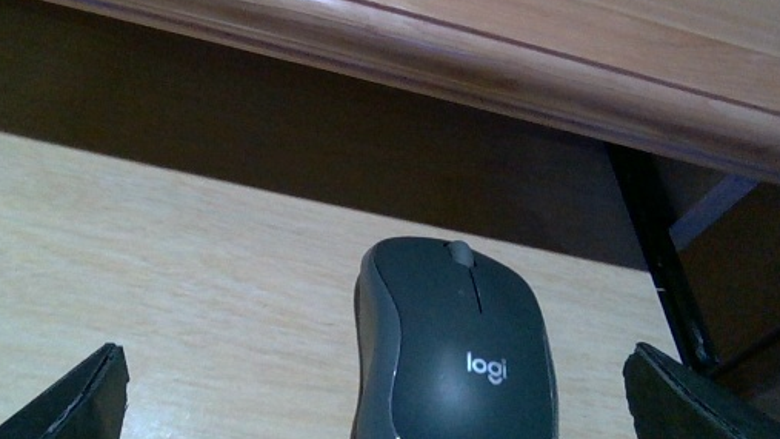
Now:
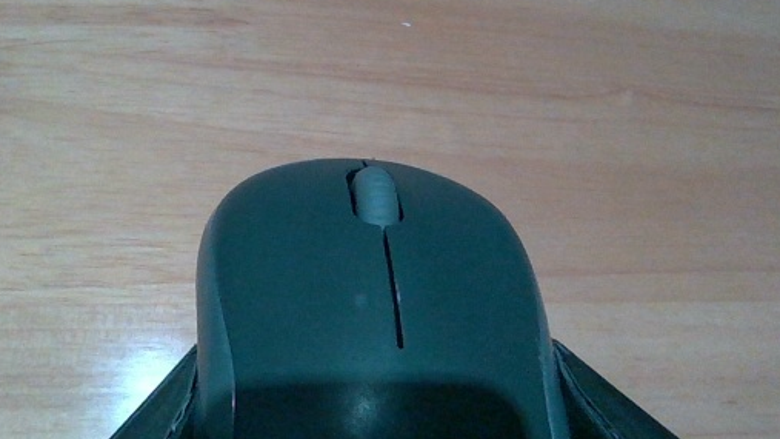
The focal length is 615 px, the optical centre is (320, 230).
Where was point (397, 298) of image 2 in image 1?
moved
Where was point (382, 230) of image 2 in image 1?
moved
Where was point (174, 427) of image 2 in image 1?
on the gripper
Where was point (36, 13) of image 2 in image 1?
out of view
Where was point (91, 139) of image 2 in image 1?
out of view
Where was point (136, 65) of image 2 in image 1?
out of view
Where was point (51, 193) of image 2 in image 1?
out of view
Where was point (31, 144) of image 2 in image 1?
out of view
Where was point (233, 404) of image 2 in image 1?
on the gripper
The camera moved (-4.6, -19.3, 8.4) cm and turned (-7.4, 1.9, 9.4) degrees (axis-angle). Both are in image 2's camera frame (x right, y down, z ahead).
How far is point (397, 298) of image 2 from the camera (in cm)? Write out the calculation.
Match in image 1: it moved, so can't triangulate
Estimated depth ≈ 8.8 cm
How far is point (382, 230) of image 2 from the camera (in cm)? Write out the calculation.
Match in image 1: it moved, so can't triangulate
Estimated depth ≈ 9.7 cm
